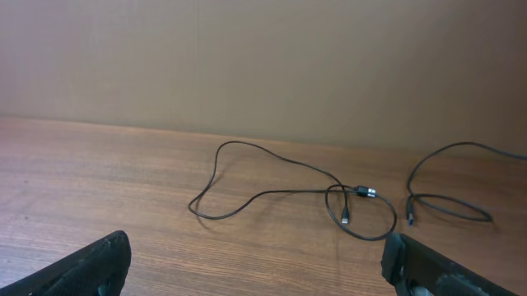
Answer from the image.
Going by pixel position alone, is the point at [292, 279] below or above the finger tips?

Below.

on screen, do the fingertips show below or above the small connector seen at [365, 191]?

Below.

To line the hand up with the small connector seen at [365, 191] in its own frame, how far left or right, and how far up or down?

172 mm right; 181 mm down.

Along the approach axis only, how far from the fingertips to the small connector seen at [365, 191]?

303 mm.

